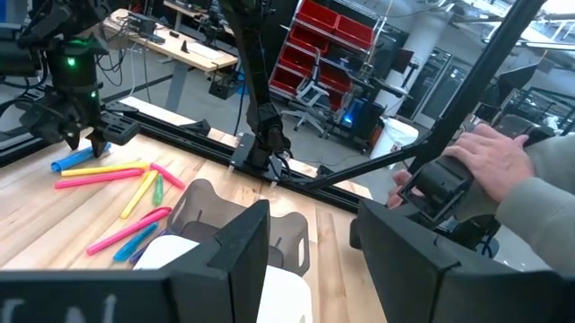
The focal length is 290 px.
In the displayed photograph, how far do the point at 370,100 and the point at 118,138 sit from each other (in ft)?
12.154

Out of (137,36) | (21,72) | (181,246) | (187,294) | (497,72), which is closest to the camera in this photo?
(187,294)

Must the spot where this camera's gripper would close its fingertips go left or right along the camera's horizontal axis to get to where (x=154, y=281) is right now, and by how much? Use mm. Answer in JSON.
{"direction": "left", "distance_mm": 26}

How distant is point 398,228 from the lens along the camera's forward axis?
0.080 metres

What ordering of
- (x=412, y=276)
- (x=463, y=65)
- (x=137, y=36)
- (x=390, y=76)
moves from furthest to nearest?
(x=463, y=65) > (x=390, y=76) > (x=137, y=36) > (x=412, y=276)

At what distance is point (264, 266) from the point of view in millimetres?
92

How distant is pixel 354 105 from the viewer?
153.29 inches

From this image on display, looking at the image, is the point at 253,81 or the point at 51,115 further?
the point at 253,81

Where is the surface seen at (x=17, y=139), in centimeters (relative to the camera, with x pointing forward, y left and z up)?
(47.1, 44.6, 4.0)

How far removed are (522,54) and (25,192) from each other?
616.3 centimetres

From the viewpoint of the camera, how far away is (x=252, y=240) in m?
0.074

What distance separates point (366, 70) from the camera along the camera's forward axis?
12.501 ft

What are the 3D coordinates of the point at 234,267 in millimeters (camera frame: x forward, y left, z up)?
(61, 12, -22)

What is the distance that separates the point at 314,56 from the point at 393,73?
1066 millimetres

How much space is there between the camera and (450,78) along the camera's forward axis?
4.621 m

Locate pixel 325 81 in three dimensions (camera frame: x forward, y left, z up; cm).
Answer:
(394.5, -48.5, 112.5)

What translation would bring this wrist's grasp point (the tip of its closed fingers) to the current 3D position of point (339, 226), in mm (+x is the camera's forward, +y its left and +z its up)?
(551, -102, -123)

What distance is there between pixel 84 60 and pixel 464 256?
51.6cm

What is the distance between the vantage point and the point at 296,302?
344mm

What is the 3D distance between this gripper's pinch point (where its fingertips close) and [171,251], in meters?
0.273

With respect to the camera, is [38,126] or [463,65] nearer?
[38,126]

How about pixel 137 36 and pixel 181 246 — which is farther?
pixel 137 36

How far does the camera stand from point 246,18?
491 millimetres

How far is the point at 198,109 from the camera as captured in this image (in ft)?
9.956

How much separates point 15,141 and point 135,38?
1.510 metres

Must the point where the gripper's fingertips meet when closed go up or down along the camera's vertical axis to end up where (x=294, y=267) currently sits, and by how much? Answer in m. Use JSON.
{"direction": "down", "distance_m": 0.137}

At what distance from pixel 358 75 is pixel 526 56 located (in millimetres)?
3067
